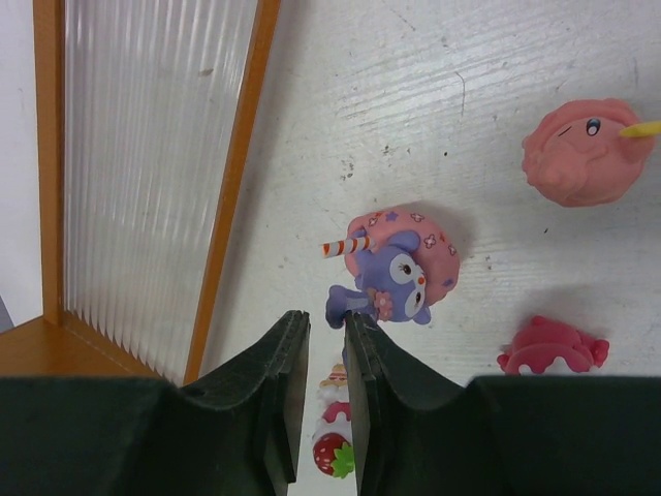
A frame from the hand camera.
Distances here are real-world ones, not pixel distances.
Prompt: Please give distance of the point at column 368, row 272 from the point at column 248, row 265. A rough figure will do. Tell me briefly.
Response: 0.14 m

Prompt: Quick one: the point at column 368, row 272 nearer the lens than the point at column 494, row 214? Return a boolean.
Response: True

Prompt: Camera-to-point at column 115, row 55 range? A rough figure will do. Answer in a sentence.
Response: The depth is 0.28 m.

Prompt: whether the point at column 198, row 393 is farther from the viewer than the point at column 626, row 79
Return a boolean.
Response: False

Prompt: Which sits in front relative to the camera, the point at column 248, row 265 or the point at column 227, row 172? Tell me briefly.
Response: the point at column 227, row 172

